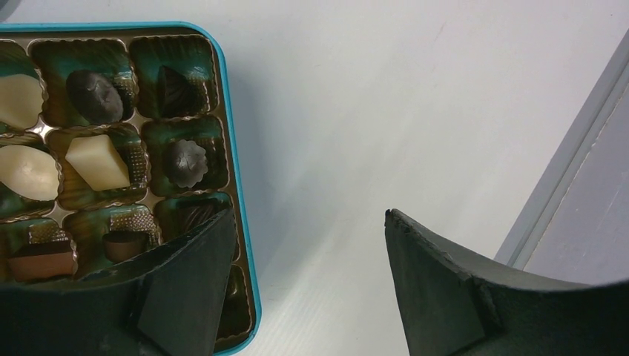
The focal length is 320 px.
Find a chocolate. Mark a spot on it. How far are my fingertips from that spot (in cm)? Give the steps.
Where the fingertips would meet: pixel (309, 215), depth ≈ 15.0 cm
Chocolate: pixel (93, 93), depth ≈ 17.2 cm
Ahead = object depth − fingertip depth = 17.2 − 15.0 = 2.2 cm
Right of the fingertips ≈ -11.7 cm
Down from the fingertips ≈ -6.3 cm
Distance = √(ahead² + right² + down²) = √(2.2² + (-11.7)² + (-6.3)²) = 13.5 cm
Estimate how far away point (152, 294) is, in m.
0.071
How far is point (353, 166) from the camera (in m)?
0.257
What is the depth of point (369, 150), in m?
0.261
